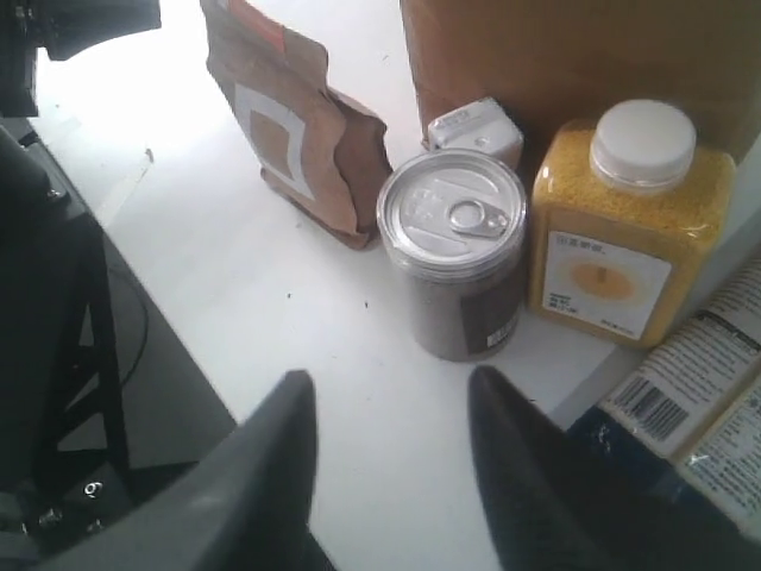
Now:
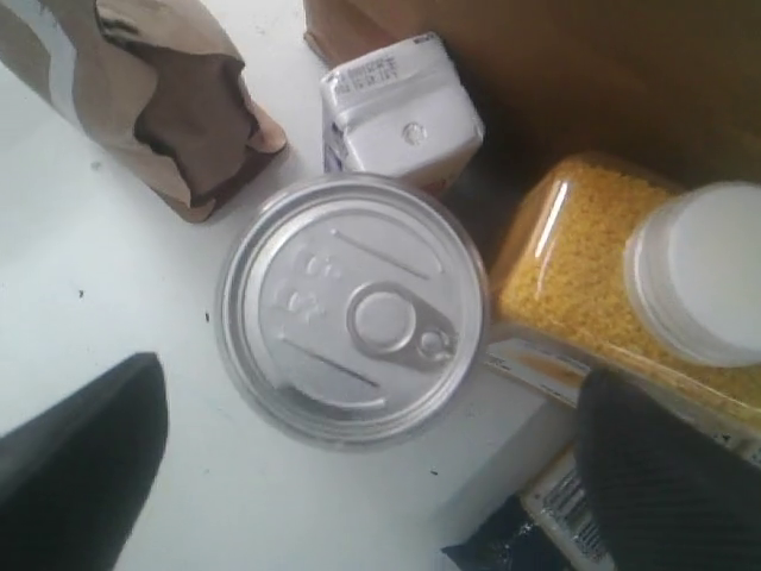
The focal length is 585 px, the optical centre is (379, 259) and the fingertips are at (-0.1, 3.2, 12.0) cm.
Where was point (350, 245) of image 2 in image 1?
[445, 185]
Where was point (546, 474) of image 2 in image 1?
[615, 388]
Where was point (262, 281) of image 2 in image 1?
[400, 205]
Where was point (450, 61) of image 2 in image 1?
[500, 107]
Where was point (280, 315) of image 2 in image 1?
[410, 219]
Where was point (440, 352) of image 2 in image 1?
[500, 226]
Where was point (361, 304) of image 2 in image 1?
[453, 210]
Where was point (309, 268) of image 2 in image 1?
[424, 197]
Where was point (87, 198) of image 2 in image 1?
[290, 244]
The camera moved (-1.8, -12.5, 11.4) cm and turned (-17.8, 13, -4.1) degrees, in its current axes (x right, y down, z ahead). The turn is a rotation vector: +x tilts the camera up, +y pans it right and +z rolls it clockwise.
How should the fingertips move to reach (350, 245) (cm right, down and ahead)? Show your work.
Same point in image 1: (445, 185)
Lens distortion: small
With the camera's turn undone = (445, 185) rotated by (17.8, -13, 4.1) degrees = (323, -14)
Disparity in y = -14 - 245 = -259 px
Pixels from centre = -14 - 259 = -273 px
Depth = (focal length · move down - pixels from centre · move ahead) / disparity = (585 · (-12.5) - (-273) · 11.4) / (-259) = (-7312.5 - (-3112.2)) / (-259) = -4200.3 / (-259) = 16.2 cm
Right of the camera = (x - centre x) · depth / focal length = (350 - 379) · 16.2 / 585 = -0.8 cm
Down from the camera = (y - centre y) · depth / focal length = (245 - 259) · 16.2 / 585 = -0.4 cm
Offset = (right, down, depth) - fingertips = (-0.8, -0.4, 16.2) - (-0.1, 3.2, 12.0) = (-0.7, -3.6, 4.2) cm
Between the fingers? no
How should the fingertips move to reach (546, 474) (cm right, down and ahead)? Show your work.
Same point in image 1: (615, 388)
Lens distortion: small
With the camera's turn undone = (615, 388) rotated by (17.8, -13, 4.1) degrees = (465, 212)
Disparity in y = 212 - 474 = -262 px
Pixels from centre = 212 - 259 = -47 px
Depth = (focal length · move down - pixels from centre · move ahead) / disparity = (585 · (-12.5) - (-47) · 11.4) / (-262) = (-7312.5 - (-535.8)) / (-262) = -6776.7 / (-262) = 25.9 cm
Right of the camera = (x - centre x) · depth / focal length = (546 - 379) · 25.9 / 585 = 7.4 cm
Down from the camera = (y - centre y) · depth / focal length = (474 - 259) · 25.9 / 585 = 9.5 cm
Offset = (right, down, depth) - fingertips = (7.4, 9.5, 25.9) - (-0.1, 3.2, 12.0) = (7.5, 6.3, 13.9) cm
Between the fingers? no
